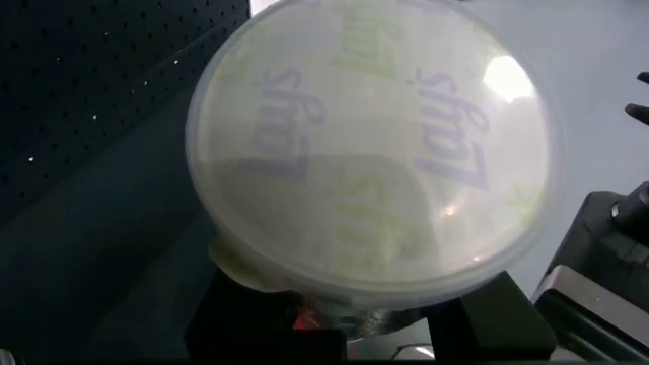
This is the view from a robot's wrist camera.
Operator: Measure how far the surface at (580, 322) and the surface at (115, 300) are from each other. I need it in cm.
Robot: 56.5 centimetres
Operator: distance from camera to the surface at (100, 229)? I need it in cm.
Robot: 33.5 centimetres
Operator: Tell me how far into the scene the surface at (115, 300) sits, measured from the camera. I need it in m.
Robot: 0.293 metres
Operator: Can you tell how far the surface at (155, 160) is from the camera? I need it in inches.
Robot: 15.5 inches
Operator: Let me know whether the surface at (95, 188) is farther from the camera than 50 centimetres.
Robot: no
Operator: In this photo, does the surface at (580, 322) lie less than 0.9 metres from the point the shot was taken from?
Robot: yes
